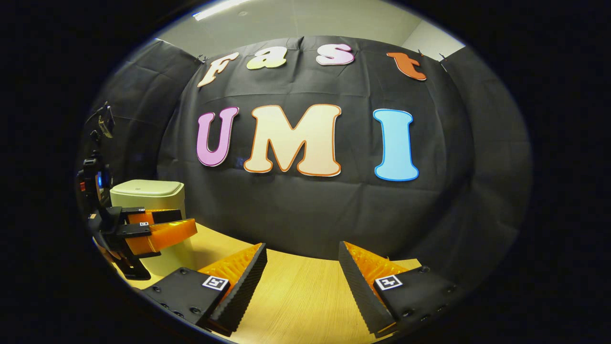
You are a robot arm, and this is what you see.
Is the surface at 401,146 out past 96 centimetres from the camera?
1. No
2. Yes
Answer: 1. No
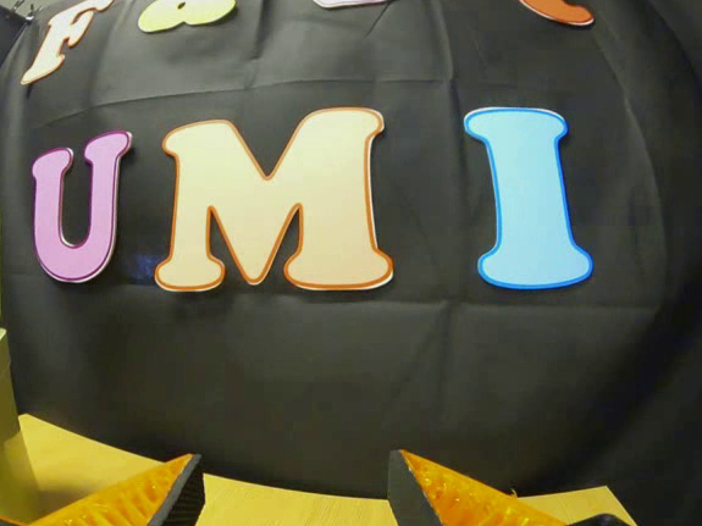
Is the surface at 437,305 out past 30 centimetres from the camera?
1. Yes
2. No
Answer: 1. Yes
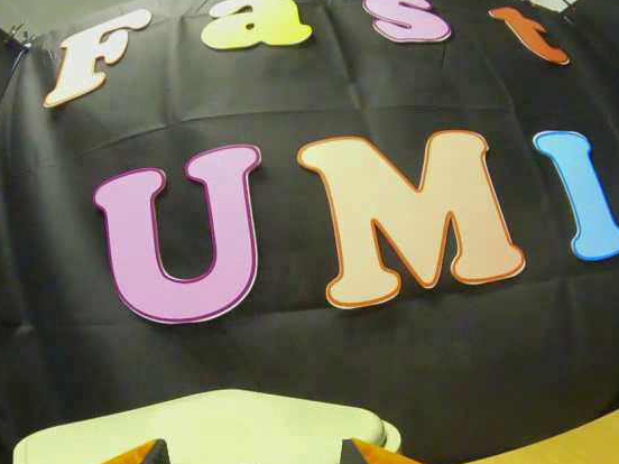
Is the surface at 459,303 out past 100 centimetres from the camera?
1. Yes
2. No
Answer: 2. No
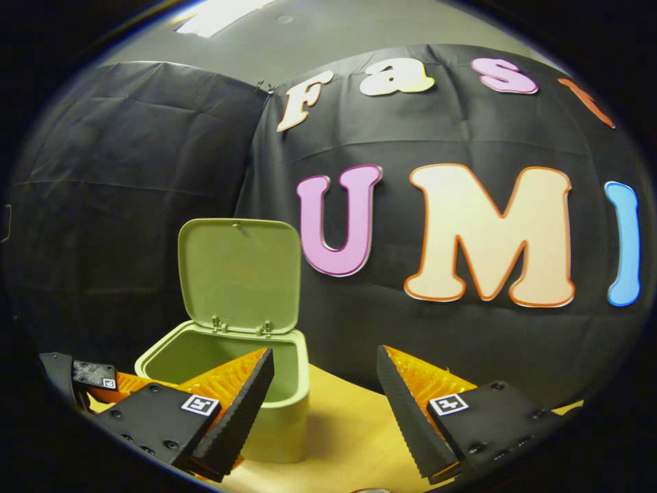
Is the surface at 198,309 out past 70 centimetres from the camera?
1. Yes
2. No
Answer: 2. No
